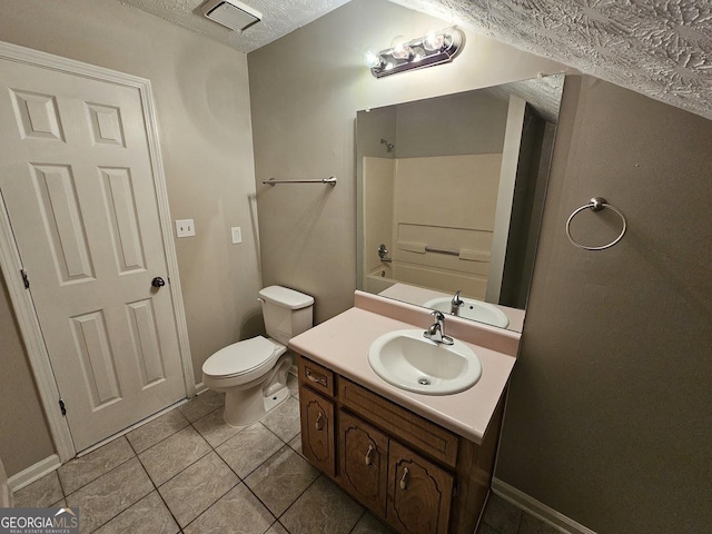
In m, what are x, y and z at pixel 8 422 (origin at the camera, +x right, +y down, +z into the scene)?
(-1.64, 0.73, 1.38)

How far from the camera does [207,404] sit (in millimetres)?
2006

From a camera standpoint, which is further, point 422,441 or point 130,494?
point 130,494

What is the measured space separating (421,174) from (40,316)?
195 centimetres

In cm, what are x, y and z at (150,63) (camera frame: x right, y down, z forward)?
(-113, -112, 160)

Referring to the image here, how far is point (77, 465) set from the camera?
5.07 ft

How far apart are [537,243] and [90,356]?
227cm

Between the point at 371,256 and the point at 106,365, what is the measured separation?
1.62 metres

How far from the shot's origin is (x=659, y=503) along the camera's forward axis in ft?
3.43

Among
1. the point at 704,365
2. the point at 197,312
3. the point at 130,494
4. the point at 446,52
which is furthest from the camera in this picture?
the point at 197,312

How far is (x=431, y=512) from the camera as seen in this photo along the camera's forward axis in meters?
1.02

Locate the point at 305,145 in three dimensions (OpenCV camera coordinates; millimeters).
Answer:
(-309, -743, 1778)

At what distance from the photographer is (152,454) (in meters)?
1.62

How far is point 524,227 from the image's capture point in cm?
115

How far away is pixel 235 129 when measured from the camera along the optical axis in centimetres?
199

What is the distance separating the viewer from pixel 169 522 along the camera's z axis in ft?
4.21

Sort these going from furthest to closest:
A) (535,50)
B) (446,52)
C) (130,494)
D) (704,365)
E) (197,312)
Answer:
(197,312)
(130,494)
(446,52)
(704,365)
(535,50)

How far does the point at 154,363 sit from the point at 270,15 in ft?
6.96

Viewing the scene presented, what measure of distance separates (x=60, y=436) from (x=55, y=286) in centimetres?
80

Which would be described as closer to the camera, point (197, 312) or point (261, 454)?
point (261, 454)

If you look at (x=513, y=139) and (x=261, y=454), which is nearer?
(x=513, y=139)

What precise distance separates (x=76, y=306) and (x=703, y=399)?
8.60ft

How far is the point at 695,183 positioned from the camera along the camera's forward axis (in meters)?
0.84
